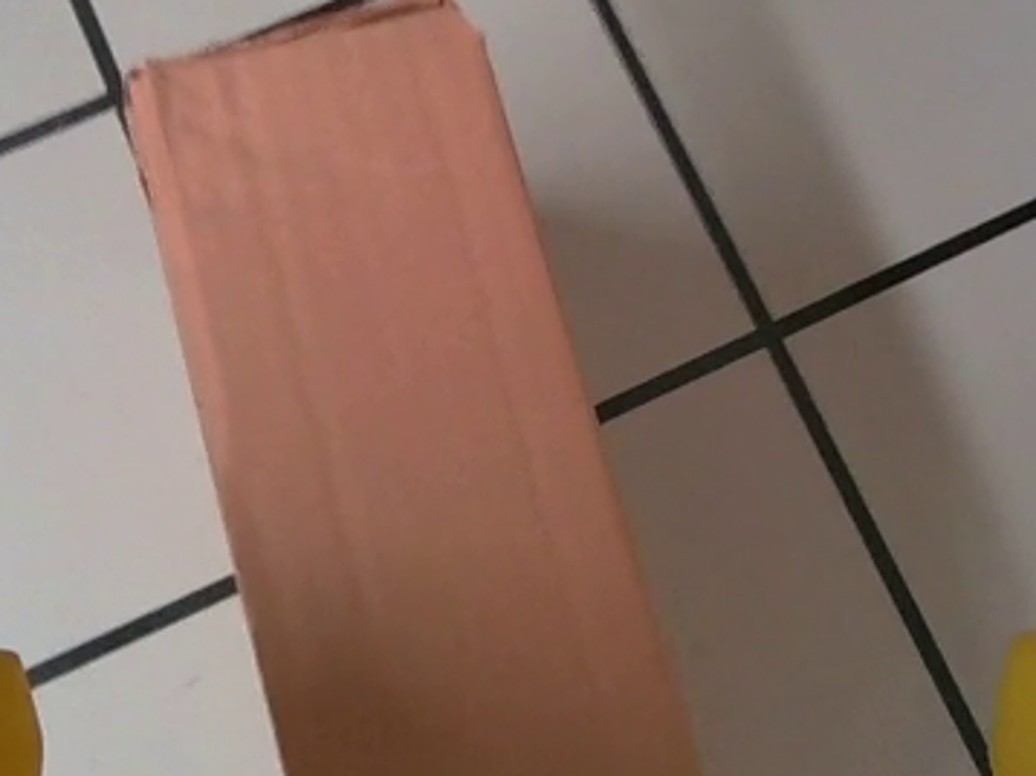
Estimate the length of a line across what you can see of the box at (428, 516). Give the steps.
Actual span ≈ 4.1 cm
Opposite edges: (234, 569), (606, 469)
Span in the image = √((606 - 234)² + (569 - 469)²) = 385 px
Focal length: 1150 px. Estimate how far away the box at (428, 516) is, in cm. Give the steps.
Depth = focal length · actual span / span in the image = 1150 · 4.1 / 385 = 12.2 cm
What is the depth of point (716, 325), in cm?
23.1
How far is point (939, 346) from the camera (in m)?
0.232
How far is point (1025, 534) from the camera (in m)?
0.225
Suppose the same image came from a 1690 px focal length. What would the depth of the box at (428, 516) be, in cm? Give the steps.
Depth = focal length · actual span / span in the image = 1690 · 4.1 / 385 = 18.0 cm
